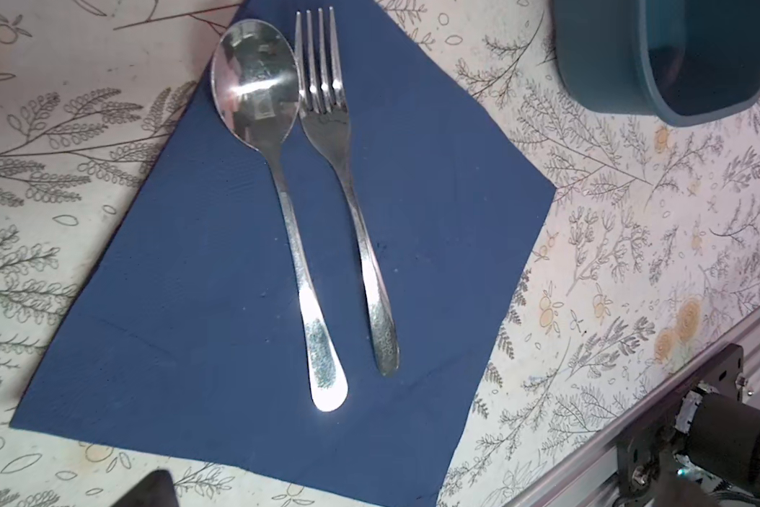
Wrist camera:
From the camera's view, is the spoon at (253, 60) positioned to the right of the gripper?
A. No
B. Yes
A. No
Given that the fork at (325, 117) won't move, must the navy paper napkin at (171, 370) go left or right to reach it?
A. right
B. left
A. right
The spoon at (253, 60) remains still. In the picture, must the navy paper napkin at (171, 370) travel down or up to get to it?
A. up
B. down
A. up
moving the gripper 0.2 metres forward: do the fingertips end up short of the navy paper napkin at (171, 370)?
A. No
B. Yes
A. No
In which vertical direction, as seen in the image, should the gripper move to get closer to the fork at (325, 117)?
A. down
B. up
B. up
